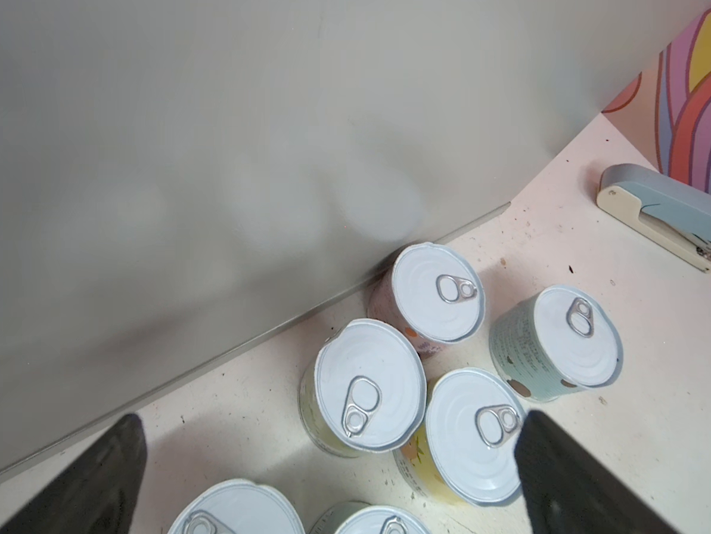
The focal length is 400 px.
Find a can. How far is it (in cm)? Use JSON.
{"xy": [555, 339], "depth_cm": 30.1}
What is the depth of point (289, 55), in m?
0.10
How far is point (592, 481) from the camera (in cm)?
7.1
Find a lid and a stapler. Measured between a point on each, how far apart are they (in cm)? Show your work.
Lid: pixel (369, 367), depth ~ 25.9 cm
Stapler: pixel (682, 218), depth ~ 43.3 cm
Gap in the image plane ~ 36.7 cm
Depth gap = 43.3 - 25.9 = 17.4 cm
Distance = sqrt(gap in the image plane**2 + depth gap**2) = sqrt(36.7**2 + 17.4**2) = 40.6 cm
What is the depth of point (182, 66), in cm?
8.3
